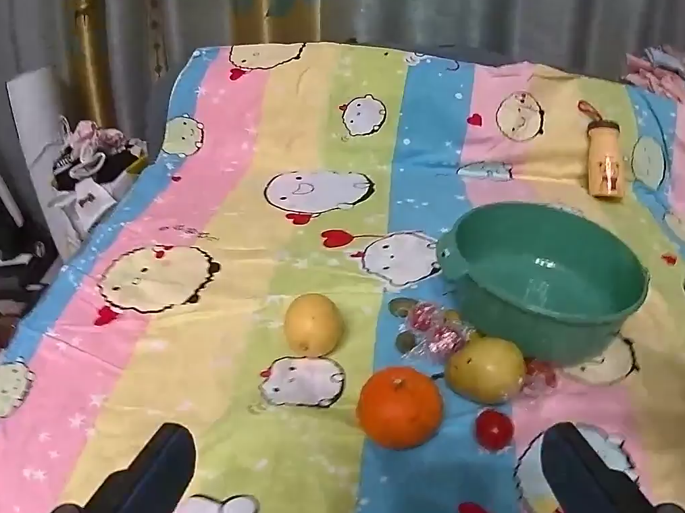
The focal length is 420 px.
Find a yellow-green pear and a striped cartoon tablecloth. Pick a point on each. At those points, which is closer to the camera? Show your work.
Yellow-green pear: at (485, 370), depth ≈ 29.3 cm
Striped cartoon tablecloth: at (237, 246), depth ≈ 47.5 cm
Depths: 29.3 < 47.5
Answer: yellow-green pear
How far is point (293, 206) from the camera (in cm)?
55.6
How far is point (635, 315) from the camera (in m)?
0.40
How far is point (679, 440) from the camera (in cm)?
27.2
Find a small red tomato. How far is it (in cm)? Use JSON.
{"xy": [494, 429], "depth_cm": 27.6}
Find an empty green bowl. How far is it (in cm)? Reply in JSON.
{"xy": [548, 283], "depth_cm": 43.8}
